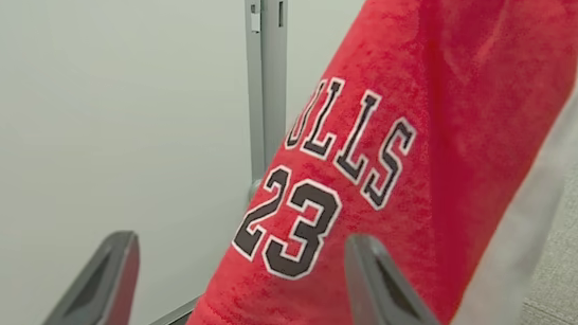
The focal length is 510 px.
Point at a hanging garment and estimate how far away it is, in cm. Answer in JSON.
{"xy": [427, 68], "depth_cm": 14.3}
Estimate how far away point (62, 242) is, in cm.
63.4
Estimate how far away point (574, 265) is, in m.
0.408
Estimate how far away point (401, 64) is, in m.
0.143
